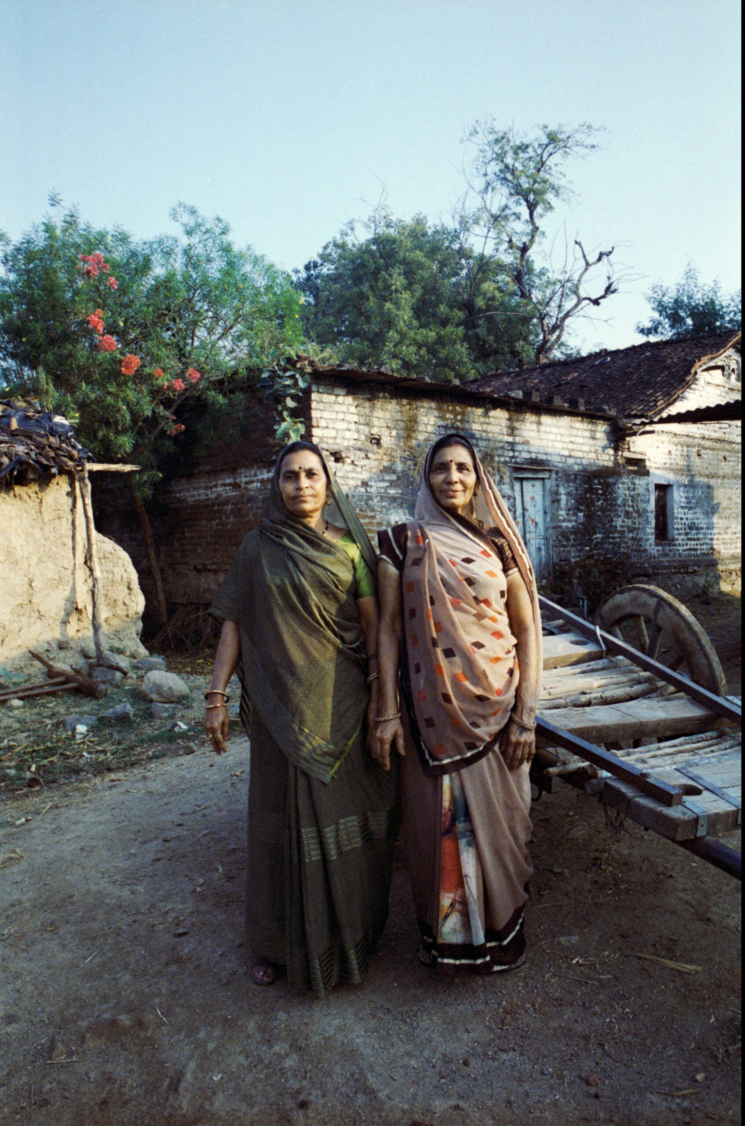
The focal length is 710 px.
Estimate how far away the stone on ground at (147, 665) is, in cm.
673.0
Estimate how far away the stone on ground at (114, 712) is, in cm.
546.1
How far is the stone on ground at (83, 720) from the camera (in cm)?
529.7
